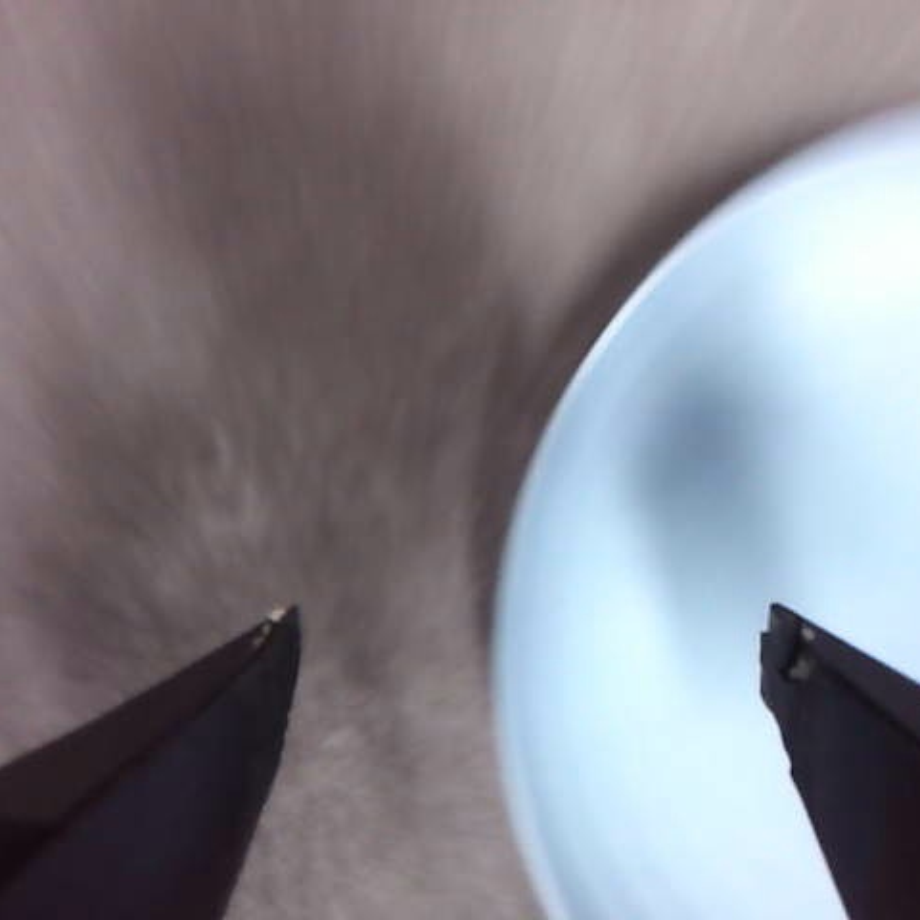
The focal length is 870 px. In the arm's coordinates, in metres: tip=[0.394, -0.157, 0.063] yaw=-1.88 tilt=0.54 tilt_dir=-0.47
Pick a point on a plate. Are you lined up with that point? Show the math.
Plate: at (863, 520)
Spot straight below the gripper: (514, 631)
Gap right in the picture ≈ 0.076 m
Gap up in the picture ≈ 0.022 m
Picture right, in the arm's axes = (cos(yaw), sin(yaw)) = (cos(-1.88), sin(-1.88)) = (-0.304, -0.953)
Picture up, in the arm's axes = (-sin(yaw), cos(yaw)) = (0.953, -0.304)
Move = gap right × picture right + gap up × picture up = 0.076 × (-0.304, -0.953) + 0.022 × (0.953, -0.304) = (-0.002, -0.079) m
Goal = tip + move = (0.394, -0.157) + (-0.002, -0.079) = (0.392, -0.236) m
Length of the move = √((-0.002)² + (-0.079)²) = 0.079 m
Lined up (within 0.02 m)? 0.079 ≥ 0.02, so no
